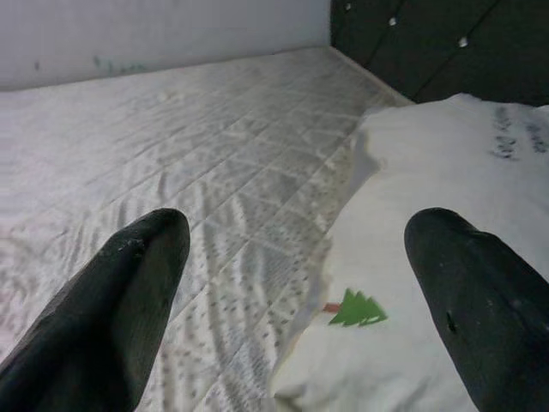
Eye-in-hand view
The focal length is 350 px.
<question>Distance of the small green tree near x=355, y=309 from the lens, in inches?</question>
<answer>12.0 in from the camera.</answer>
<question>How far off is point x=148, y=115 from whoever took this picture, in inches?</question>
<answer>Approximately 36.4 in.</answer>
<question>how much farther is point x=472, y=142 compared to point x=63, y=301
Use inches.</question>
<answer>It's 14.4 in farther away.</answer>
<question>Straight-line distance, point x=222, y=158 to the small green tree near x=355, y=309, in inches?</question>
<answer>The distance is about 20.0 in.</answer>
